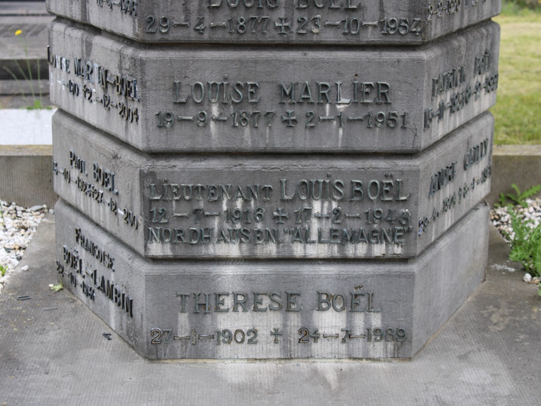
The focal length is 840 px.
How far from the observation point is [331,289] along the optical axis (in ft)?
12.6

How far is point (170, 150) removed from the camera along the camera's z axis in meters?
3.67

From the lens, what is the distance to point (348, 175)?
3.72 meters

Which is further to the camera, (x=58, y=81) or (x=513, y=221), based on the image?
(x=513, y=221)

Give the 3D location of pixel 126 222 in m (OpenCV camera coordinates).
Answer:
(-0.67, 0.09, 3.90)

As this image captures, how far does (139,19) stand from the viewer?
11.4 feet

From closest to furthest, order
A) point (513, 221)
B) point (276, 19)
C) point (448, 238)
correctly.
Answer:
point (276, 19) < point (448, 238) < point (513, 221)

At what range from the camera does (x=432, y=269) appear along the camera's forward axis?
159 inches

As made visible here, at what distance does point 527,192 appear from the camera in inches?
238

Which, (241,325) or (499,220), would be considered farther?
(499,220)

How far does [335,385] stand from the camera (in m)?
3.70

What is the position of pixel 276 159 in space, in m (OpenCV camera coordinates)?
(0.03, -0.19, 3.71)

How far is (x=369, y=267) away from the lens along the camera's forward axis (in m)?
3.85

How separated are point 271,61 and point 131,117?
2.20 ft

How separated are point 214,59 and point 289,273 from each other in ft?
3.33

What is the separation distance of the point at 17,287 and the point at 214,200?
5.01 feet

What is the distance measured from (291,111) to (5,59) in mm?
6302

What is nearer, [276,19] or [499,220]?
[276,19]

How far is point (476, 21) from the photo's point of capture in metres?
4.18

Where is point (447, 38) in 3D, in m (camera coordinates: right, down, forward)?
(0.82, -0.76, 3.90)

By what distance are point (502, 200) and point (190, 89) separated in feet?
10.6

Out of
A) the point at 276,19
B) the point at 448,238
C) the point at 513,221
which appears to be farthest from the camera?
the point at 513,221

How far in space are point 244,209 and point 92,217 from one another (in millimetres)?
932
